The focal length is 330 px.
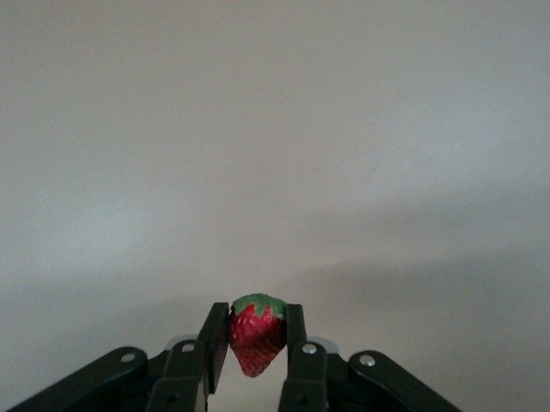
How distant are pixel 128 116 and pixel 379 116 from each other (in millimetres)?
216

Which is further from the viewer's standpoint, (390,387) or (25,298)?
(25,298)

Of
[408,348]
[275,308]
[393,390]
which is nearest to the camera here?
[393,390]

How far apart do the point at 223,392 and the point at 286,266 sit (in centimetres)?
11.9

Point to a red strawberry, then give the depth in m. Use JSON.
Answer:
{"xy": [256, 335], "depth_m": 0.140}

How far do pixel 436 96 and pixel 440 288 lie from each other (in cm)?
16.6

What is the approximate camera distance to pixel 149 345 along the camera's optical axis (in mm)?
280

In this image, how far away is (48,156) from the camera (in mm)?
284

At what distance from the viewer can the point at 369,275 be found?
11.11 inches

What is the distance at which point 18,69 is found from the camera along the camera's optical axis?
11.22 inches

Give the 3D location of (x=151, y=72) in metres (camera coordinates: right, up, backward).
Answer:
(-0.109, 0.118, -0.285)

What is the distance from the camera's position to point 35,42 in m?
0.285

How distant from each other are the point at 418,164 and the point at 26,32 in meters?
0.357

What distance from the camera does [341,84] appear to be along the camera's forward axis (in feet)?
0.939

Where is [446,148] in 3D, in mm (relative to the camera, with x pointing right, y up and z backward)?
(146, 53, -286)

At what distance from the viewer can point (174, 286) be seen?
0.923ft

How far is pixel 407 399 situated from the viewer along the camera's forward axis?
9.1 cm

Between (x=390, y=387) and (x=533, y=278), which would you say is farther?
(x=533, y=278)
